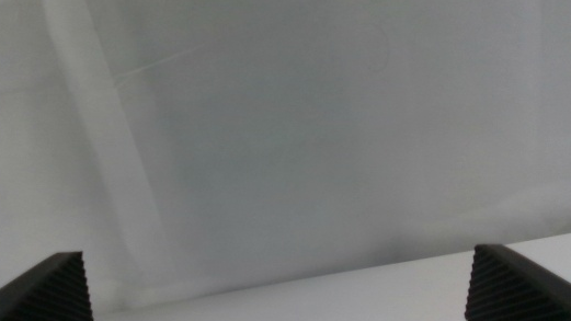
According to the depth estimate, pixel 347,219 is 62.5 cm from the camera.
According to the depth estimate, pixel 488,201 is 61.5 cm from the camera.
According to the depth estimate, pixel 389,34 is 54.8 cm from the camera.
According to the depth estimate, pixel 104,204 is 62.1 cm from the camera.
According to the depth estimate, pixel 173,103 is 57.6 cm from the camera.
